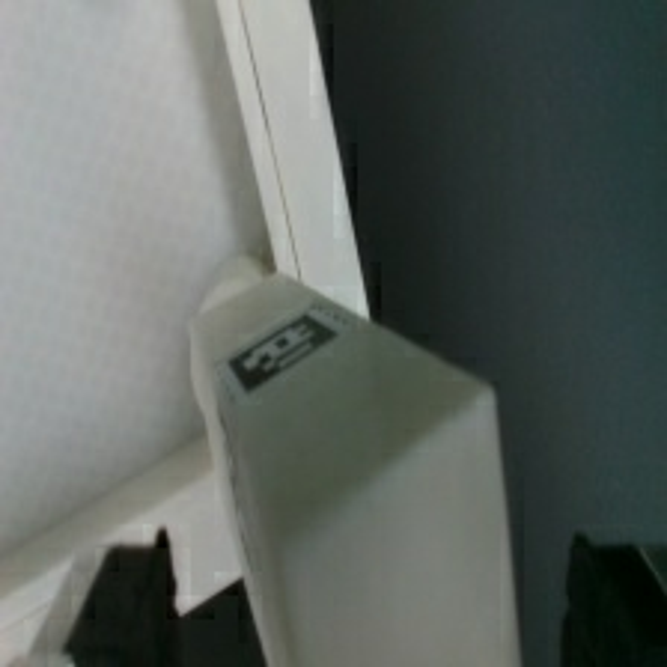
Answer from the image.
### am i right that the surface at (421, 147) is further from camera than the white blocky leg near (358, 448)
yes

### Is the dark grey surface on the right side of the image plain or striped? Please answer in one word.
Plain

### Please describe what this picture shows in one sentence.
The picture shows a close view of a pale, blocky object bearing a small black-and-white marking, with long white strips and a light textured surface on the left, a dark grey surface on the right, and dark gripper parts at the lower edges.

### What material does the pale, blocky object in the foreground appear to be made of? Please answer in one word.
Plastic

